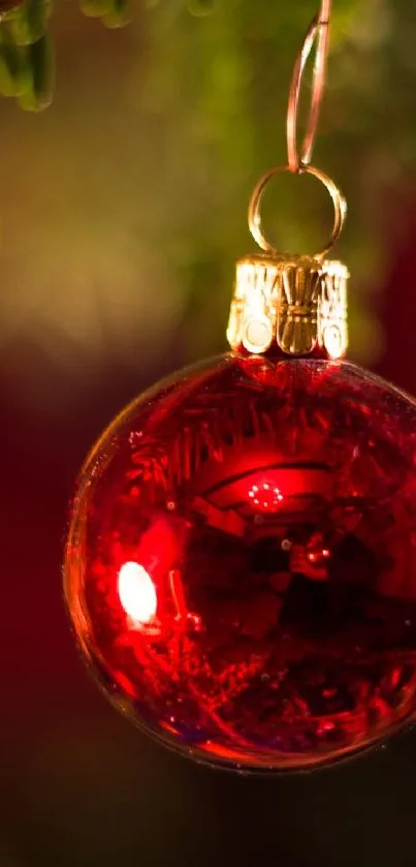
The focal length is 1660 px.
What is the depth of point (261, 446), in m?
0.148
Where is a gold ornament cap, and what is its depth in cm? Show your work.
Location: (289, 306)
Opposite edges: (231, 303), (346, 309)
Apparent size = √((346 - 231)² + (309 - 303)²) = 115 px
Physical size ≈ 1.1 cm
Depth = focal length × physical size / apparent size = 1660 × 1.1 / 115 = 15.9 cm
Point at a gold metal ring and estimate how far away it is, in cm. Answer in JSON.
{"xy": [301, 171], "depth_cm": 17.1}
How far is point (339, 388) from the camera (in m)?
0.156
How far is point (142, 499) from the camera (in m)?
0.151
